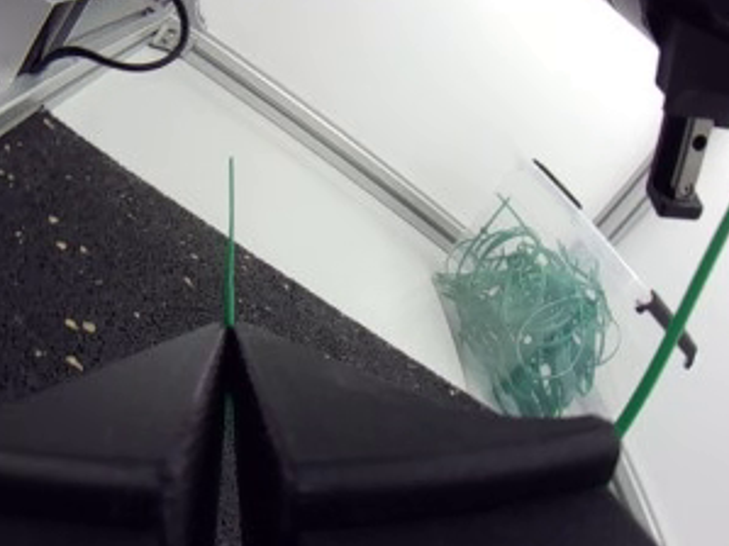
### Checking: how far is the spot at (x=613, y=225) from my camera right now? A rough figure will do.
81 cm

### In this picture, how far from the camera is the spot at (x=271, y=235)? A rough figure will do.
44 cm

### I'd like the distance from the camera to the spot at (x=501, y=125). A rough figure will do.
74 cm

